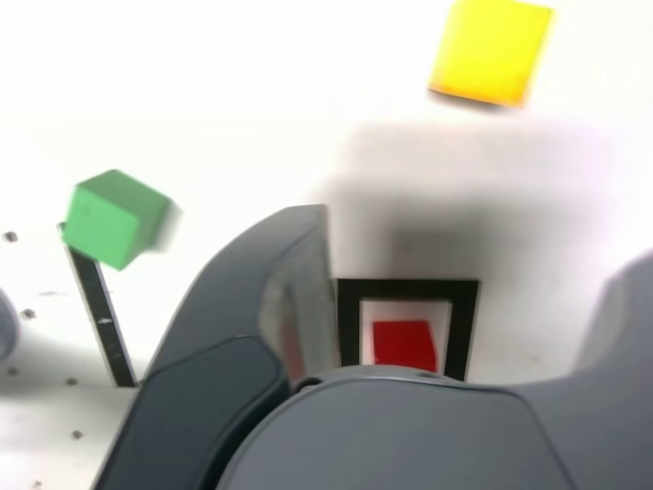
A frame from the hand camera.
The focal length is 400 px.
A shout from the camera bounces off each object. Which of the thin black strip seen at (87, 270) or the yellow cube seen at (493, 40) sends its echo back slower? The thin black strip.
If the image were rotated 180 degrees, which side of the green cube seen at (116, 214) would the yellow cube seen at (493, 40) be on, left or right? Left.
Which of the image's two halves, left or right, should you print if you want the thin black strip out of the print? Right.
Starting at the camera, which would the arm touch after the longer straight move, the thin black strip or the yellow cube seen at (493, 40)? The thin black strip.
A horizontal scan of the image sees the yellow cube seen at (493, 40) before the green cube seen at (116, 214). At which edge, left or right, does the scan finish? Left.
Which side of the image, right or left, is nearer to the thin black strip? Left.
